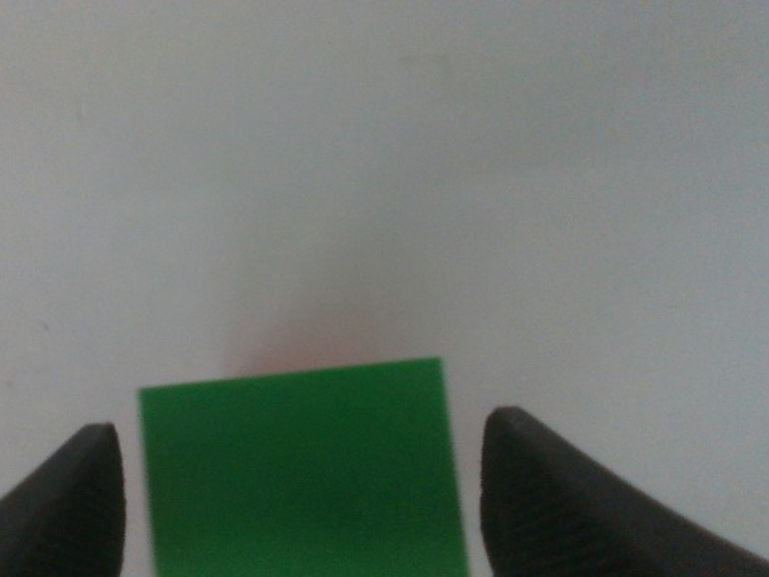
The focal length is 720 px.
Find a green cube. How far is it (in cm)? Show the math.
Location: (301, 470)
Opposite edges: (148, 498), (454, 466)
Size in the image = sqrt((454 - 148)**2 + (498 - 466)**2) = 308 px
Physical size ~ 5.3 cm
Depth = focal length * physical size / size in the image = 720 * 5.3 / 308 = 12.4 cm
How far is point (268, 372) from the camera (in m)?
0.210
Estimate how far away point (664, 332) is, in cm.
20.8
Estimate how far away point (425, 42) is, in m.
0.222
